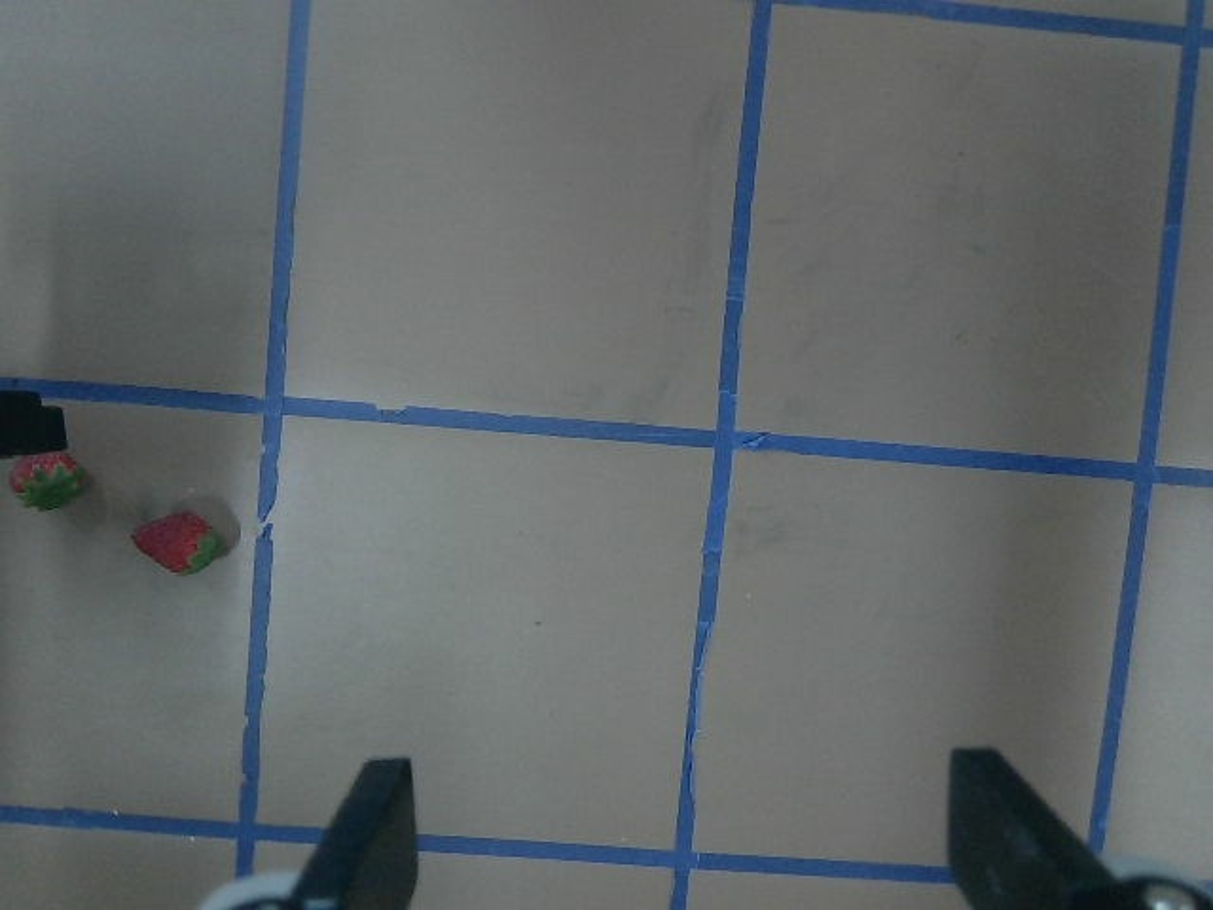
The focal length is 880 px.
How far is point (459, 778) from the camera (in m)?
0.49
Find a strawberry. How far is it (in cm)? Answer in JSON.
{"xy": [48, 478], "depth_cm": 44.4}
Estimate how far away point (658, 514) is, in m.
0.48
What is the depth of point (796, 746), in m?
0.49
